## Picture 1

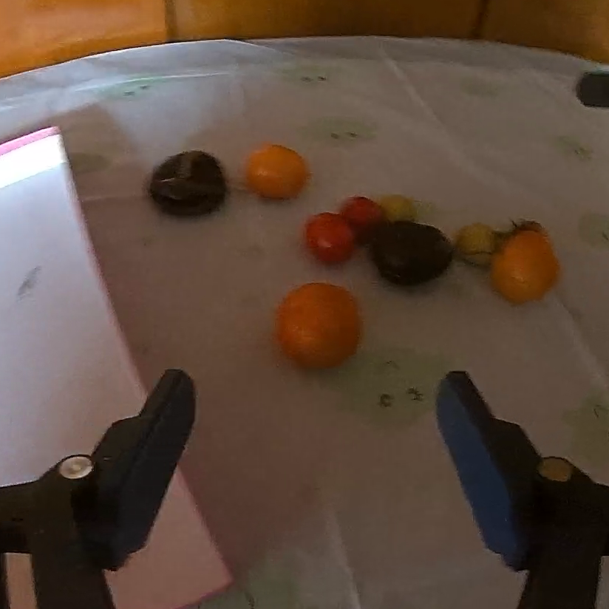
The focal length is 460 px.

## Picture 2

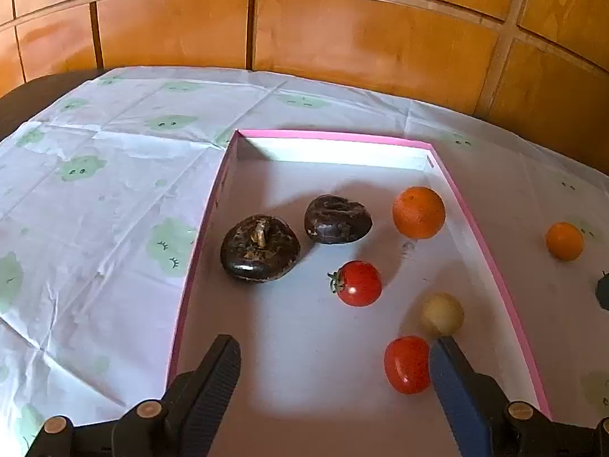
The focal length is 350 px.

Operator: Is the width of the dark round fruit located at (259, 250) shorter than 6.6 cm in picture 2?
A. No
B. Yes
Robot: B. Yes
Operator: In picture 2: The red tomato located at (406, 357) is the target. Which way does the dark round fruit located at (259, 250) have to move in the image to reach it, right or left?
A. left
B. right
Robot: B. right
